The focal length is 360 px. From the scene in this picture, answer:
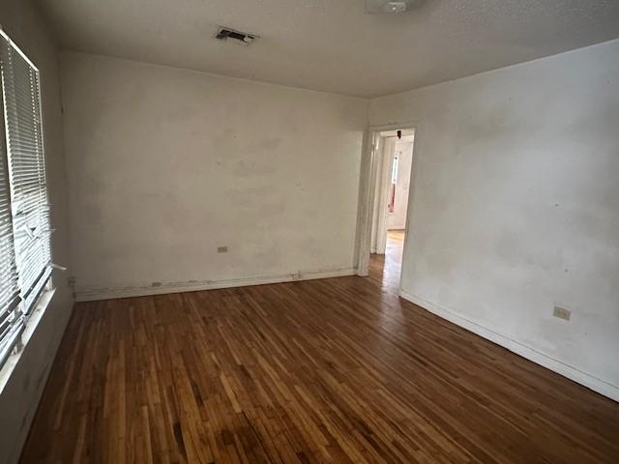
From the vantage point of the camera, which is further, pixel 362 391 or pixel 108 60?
pixel 108 60

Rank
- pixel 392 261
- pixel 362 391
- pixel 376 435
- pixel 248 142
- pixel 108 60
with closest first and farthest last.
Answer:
1. pixel 376 435
2. pixel 362 391
3. pixel 108 60
4. pixel 248 142
5. pixel 392 261

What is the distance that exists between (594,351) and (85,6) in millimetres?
4452

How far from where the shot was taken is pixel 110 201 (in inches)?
151

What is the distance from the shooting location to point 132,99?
3775 mm

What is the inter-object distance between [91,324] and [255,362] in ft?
5.59

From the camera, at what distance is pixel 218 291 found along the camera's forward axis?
14.6ft

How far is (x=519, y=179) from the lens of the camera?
3.18 metres

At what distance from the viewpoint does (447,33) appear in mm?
2510

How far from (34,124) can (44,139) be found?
0.26 m

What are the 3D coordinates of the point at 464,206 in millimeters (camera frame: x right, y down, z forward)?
(1612, -266, 3709)

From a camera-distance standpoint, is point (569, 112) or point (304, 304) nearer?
point (569, 112)

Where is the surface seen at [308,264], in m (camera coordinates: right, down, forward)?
(-0.02, 0.46, 5.08)

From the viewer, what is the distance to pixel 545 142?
2.97 m

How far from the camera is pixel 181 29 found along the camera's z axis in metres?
2.74

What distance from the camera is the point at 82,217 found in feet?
12.3

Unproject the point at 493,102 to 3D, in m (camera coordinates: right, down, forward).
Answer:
(1.73, -1.22, 3.36)

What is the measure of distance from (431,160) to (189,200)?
2.84 m

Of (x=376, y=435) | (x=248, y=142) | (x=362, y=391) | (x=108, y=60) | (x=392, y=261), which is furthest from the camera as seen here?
(x=392, y=261)

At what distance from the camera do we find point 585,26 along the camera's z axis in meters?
2.29

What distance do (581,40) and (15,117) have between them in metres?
3.71

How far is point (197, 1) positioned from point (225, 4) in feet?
0.57

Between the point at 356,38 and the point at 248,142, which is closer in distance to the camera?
the point at 356,38
